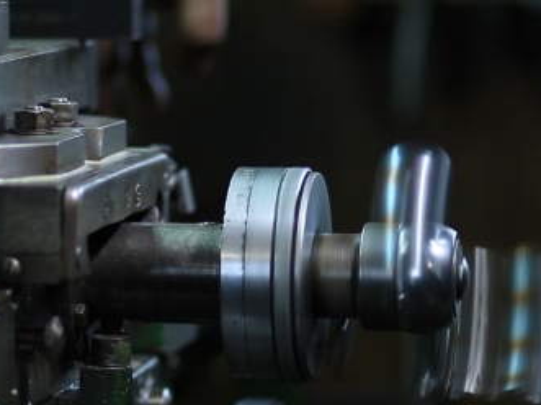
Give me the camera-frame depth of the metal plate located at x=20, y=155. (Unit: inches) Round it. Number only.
35
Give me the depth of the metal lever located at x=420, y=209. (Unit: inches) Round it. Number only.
35
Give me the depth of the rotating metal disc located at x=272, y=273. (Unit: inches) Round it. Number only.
34
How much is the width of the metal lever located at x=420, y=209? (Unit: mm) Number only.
30
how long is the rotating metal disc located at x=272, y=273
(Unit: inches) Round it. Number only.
4
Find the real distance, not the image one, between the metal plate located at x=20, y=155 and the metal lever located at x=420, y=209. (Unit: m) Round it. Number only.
0.18
